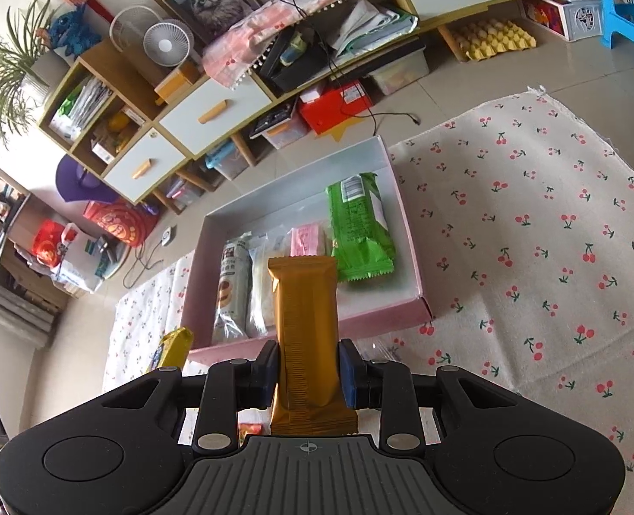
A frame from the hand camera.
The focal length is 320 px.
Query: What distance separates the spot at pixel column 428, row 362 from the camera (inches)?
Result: 8.7 in
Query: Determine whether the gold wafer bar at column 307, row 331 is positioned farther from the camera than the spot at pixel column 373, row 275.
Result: no
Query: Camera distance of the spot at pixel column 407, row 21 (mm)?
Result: 731 mm
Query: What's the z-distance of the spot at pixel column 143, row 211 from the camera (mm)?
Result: 1383 mm
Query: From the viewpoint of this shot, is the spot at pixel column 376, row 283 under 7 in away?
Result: no
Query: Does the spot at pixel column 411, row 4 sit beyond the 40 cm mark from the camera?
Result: yes
